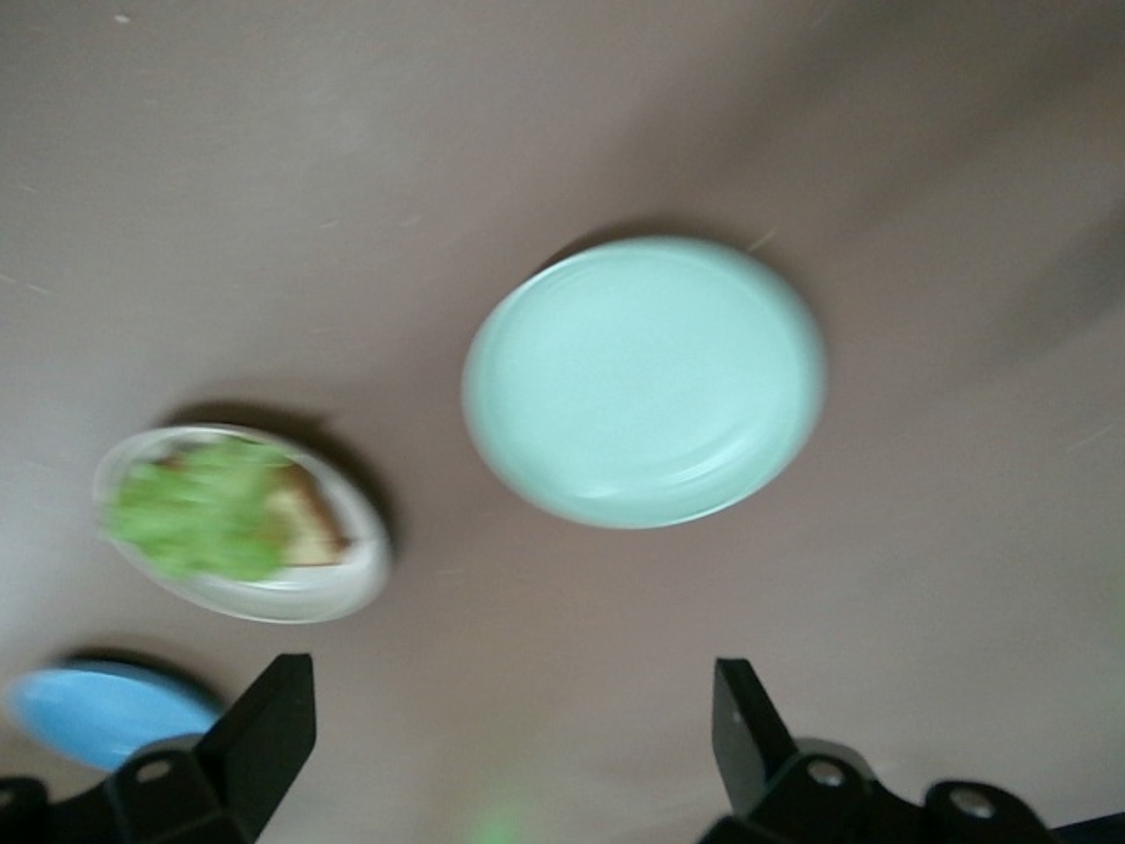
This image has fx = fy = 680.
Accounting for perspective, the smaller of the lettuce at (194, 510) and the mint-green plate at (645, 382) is the lettuce.
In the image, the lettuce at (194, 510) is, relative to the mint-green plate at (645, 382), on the left.
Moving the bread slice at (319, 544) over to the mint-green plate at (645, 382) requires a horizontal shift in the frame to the right.
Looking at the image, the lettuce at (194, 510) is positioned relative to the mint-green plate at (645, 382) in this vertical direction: down.
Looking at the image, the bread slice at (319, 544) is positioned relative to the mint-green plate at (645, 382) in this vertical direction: down.
